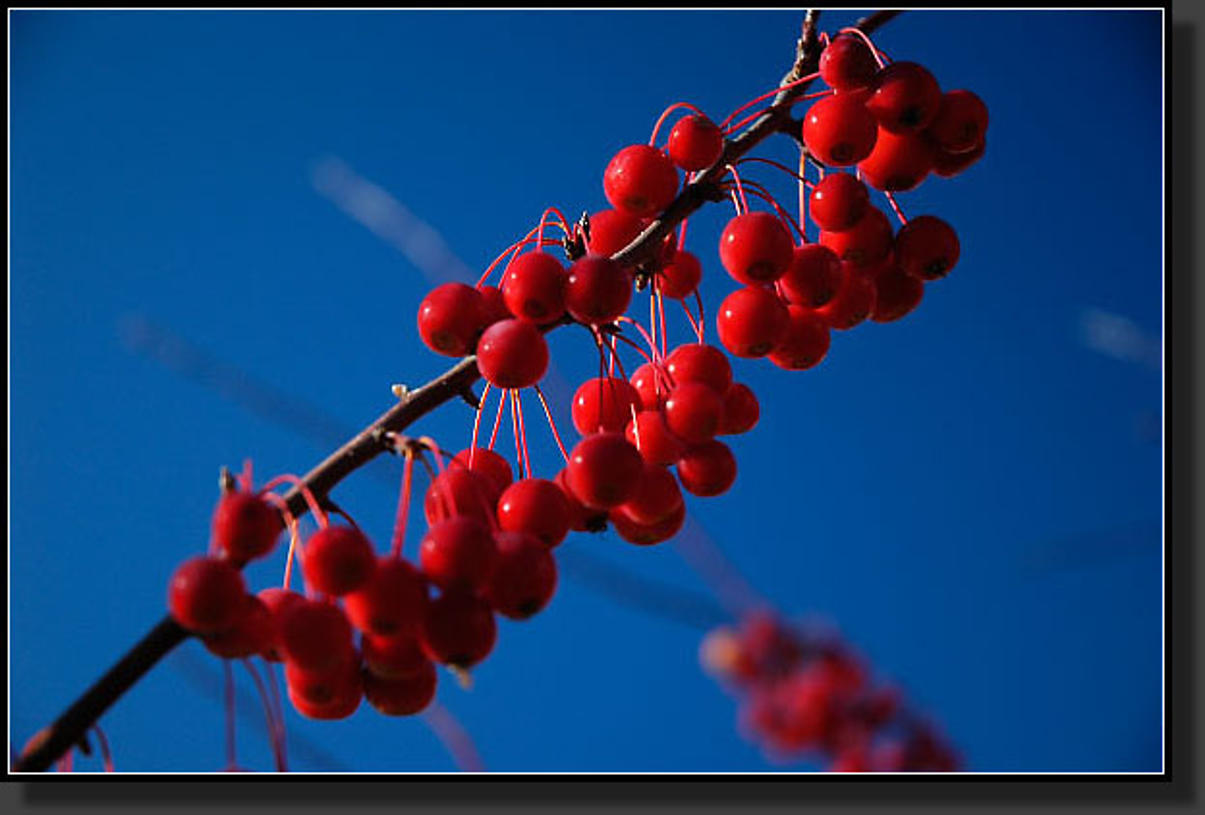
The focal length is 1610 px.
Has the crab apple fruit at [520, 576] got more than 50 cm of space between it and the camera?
no

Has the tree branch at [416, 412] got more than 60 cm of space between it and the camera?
no

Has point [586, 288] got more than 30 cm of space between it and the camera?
no

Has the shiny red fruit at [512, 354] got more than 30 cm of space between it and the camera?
no

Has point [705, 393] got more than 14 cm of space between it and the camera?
yes

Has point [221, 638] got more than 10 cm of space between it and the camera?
yes

